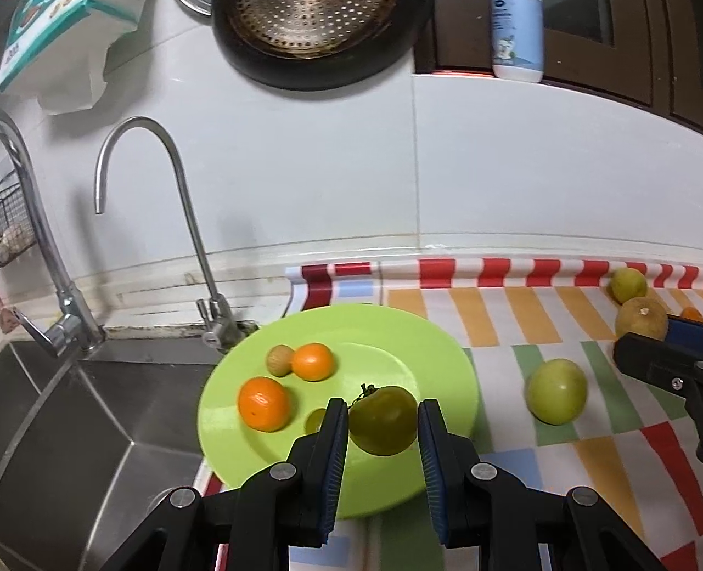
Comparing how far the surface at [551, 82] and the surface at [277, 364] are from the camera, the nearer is the surface at [277, 364].
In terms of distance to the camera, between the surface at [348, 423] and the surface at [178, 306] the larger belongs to the surface at [178, 306].
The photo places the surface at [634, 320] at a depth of 0.108 m.
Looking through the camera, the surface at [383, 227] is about 0.389 m away.
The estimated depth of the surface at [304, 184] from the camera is 0.372 m.
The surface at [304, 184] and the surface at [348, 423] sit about 0.306 m from each other.
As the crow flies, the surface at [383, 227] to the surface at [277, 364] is 0.202 m.
